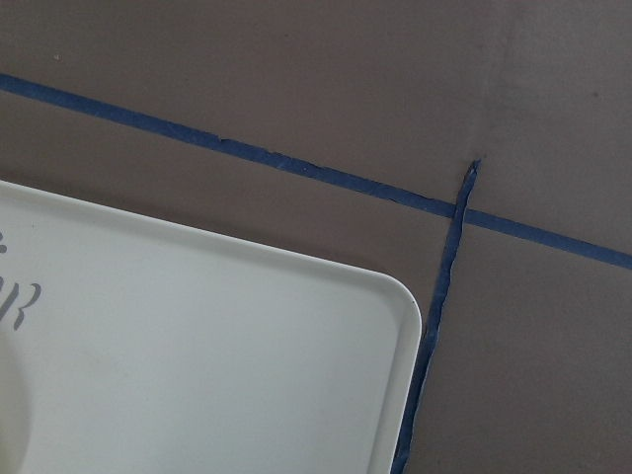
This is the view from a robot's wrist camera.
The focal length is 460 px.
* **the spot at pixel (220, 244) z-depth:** 0.286 metres.
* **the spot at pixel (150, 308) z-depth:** 0.282 metres.
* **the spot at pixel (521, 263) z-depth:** 0.317 metres.
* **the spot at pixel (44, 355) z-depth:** 0.273 metres.
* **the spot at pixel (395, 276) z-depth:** 0.305 metres.
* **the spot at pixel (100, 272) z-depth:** 0.279 metres.
